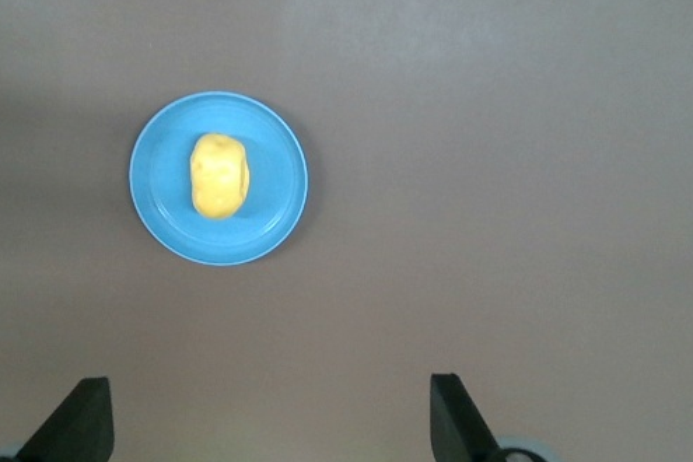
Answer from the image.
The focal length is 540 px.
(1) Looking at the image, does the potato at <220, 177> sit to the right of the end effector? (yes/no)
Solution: no
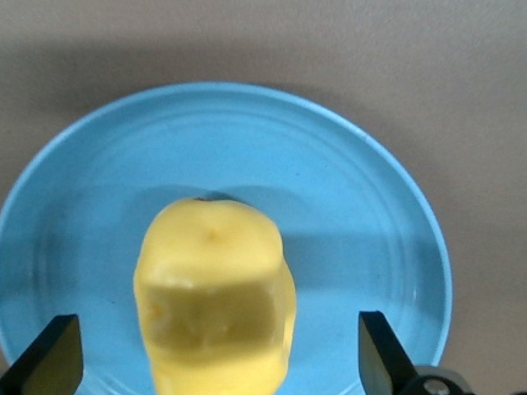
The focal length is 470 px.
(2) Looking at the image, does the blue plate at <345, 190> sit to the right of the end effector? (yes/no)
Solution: yes
